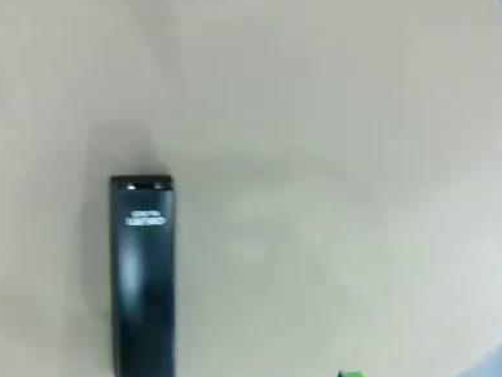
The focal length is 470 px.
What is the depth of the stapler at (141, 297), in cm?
21.6
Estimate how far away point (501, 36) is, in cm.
24.9
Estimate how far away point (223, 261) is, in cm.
26.1
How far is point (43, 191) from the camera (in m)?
0.23
